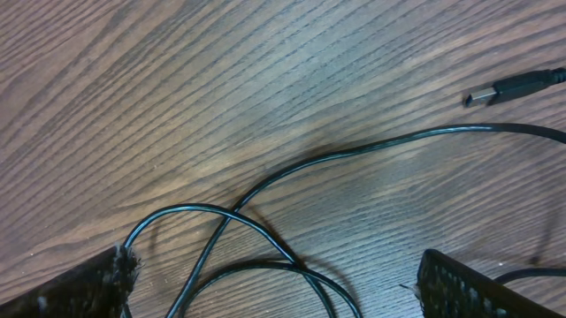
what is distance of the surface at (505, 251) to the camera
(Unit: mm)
approx. 179 millimeters
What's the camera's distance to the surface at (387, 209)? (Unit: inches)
approx. 7.3 inches
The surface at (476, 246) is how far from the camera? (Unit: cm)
approx. 18.1 centimeters
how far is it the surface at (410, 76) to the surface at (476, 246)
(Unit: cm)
approx. 11.6 centimeters
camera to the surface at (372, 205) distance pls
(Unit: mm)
approx. 187 millimeters
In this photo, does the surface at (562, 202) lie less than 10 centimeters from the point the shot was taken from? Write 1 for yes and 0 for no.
0
